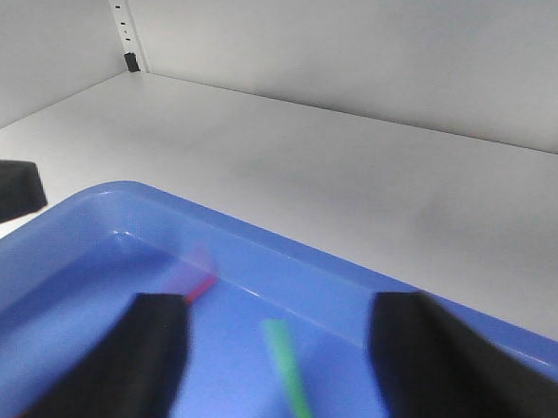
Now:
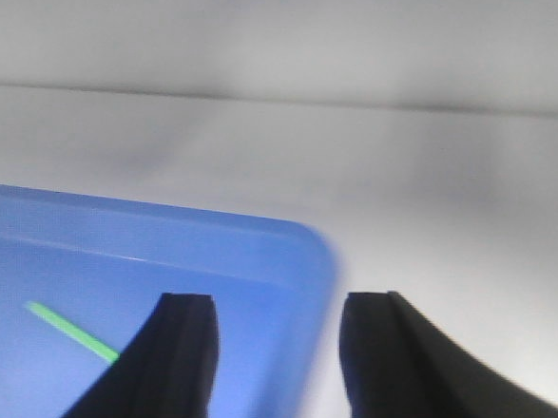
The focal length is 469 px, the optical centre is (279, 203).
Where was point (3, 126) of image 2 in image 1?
[186, 129]
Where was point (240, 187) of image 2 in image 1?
[443, 255]
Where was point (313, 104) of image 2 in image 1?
[540, 156]
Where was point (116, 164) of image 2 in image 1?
[295, 194]
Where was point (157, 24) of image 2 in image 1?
[362, 40]
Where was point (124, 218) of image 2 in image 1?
[309, 277]
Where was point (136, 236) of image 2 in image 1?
[320, 300]
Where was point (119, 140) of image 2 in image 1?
[299, 164]
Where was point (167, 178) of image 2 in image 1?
[352, 222]
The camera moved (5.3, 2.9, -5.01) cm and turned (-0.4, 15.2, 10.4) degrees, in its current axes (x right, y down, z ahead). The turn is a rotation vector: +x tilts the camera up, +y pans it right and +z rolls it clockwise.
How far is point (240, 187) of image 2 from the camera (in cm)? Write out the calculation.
Same point in image 1: (443, 255)
Lens distortion: small
Corrected for the turn = (443, 255) rotated by (0.4, -15.2, -10.4) degrees = (319, 231)
Shift in x = 319 - 240 = 79 px
Pixels from centre = 319 - 279 = 40 px
Depth = (focal length * move right - pixels from centre * move ahead) / shift = (469 * 5.3 - 40 * (-5.01)) / 79 = (2485.7 - (-200.4)) / 79 = 2686.1 / 79 = 34.0 cm
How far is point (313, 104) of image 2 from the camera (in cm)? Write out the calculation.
Same point in image 1: (540, 156)
Lens distortion: small
Corrected for the turn = (540, 156) rotated by (0.4, -15.2, -10.4) degrees = (384, 126)
Shift in x = 384 - 313 = 71 px
Pixels from centre = 384 - 279 = 105 px
Depth = (focal length * move right - pixels from centre * move ahead) / shift = (469 * 5.3 - 105 * (-5.01)) / 71 = (2485.7 - (-526.05)) / 71 = 3011.75 / 71 = 42.4 cm
